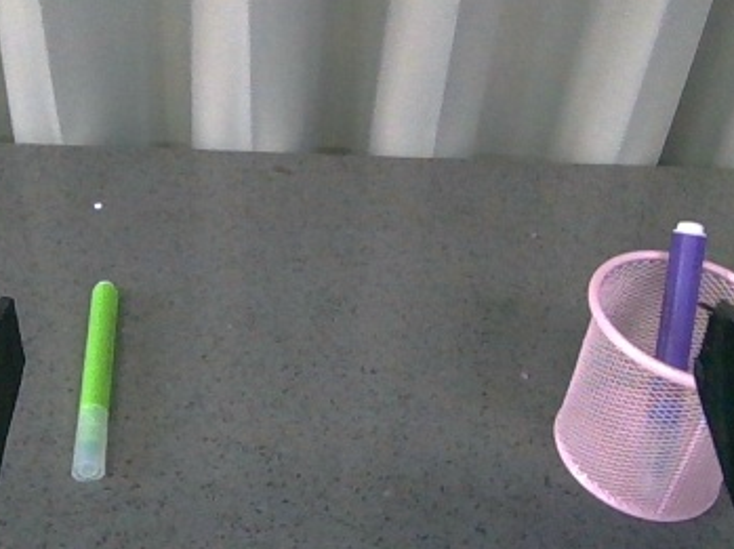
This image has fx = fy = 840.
end effector line-up move for the lime-green marker at pixel (95,390) ... left: 103 mm, down: 257 mm
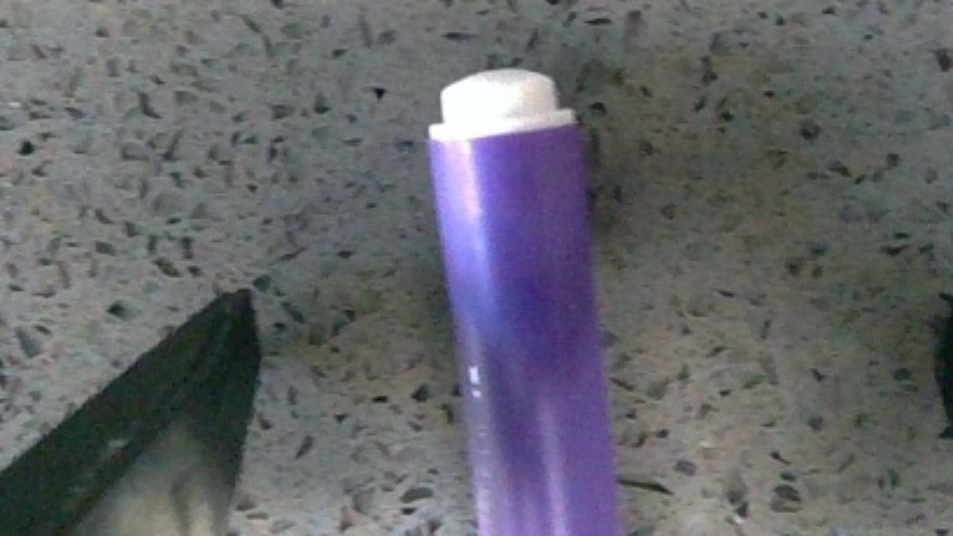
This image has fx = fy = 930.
end effector line-up move for the purple pen at pixel (509,147) ... left: 9 mm, up: 23 mm
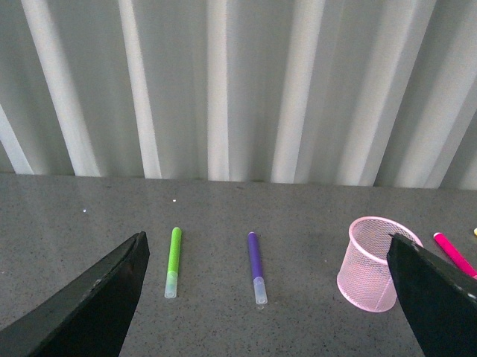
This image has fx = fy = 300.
end effector line-up move for the lime-green marker at pixel (173,267) ... left: 105 mm, down: 259 mm
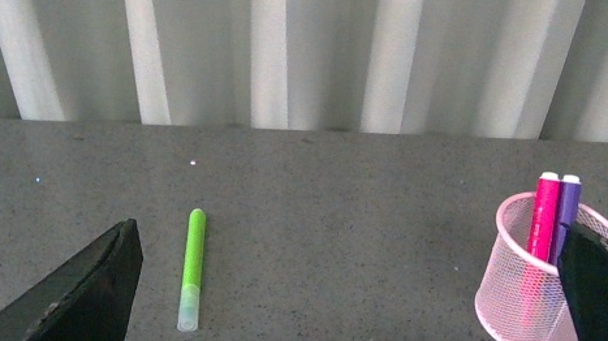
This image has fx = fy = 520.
end effector line-up move for the lime-green marker at pixel (192,270) ... left: 101 mm, down: 259 mm
